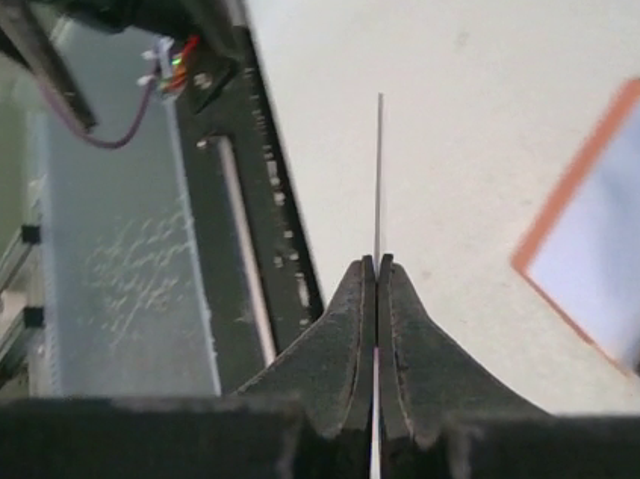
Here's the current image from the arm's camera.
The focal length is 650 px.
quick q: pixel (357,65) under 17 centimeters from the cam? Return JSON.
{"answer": false}
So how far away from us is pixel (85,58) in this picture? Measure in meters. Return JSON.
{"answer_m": 0.860}
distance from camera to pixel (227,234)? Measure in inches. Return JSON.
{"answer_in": 20.7}
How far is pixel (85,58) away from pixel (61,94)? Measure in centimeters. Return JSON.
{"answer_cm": 75.4}
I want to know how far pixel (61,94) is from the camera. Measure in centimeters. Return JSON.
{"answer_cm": 17.1}
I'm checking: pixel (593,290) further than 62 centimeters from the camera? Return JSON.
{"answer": false}
